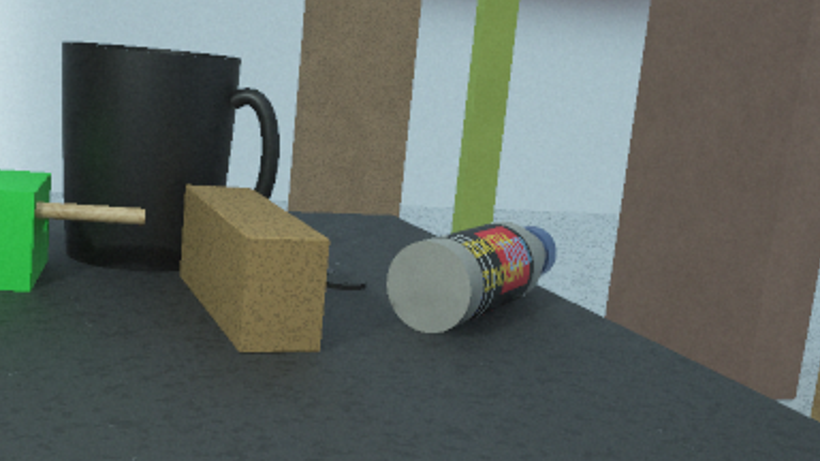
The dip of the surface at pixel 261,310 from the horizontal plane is 90°.
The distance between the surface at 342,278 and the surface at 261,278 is 14.9 centimeters.
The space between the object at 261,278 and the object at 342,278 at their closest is 4.0 centimeters.
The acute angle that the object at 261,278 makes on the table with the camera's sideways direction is 67°.
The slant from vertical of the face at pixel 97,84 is 2°.
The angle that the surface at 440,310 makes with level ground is 90°.
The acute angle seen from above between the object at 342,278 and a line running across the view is 68°.
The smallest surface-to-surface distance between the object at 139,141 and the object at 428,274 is 10.1 centimeters.
